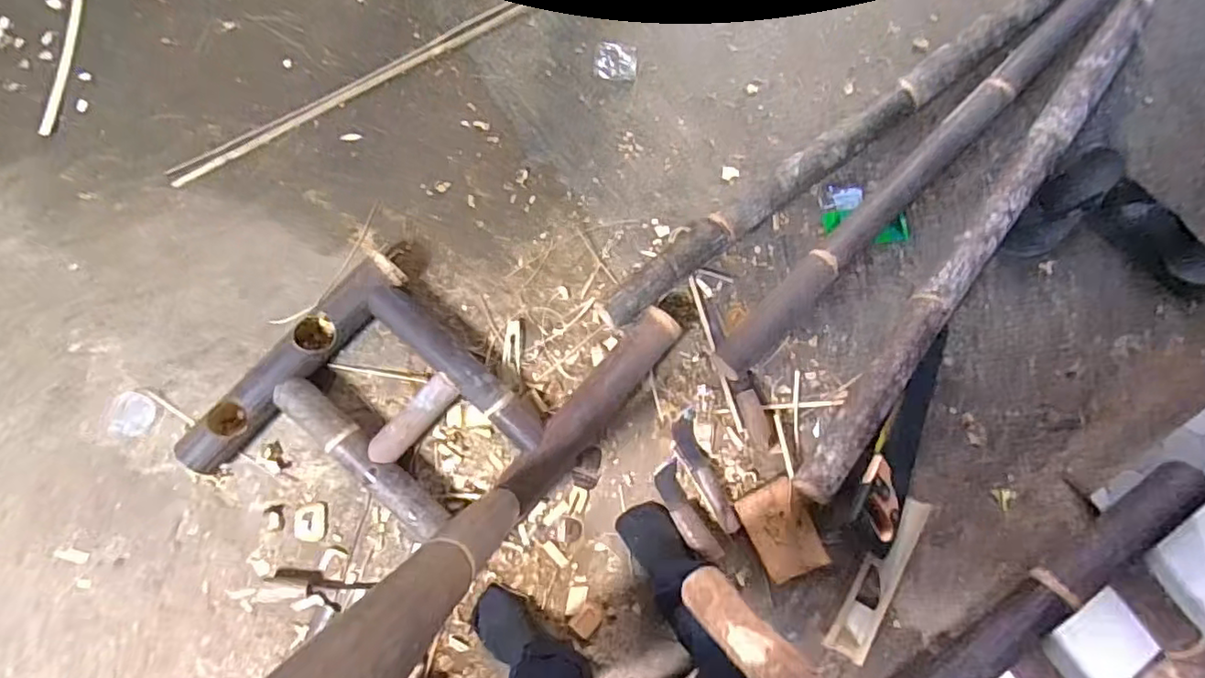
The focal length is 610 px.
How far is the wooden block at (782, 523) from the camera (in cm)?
112.2
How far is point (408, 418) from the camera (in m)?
1.091
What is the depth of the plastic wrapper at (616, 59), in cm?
121.1
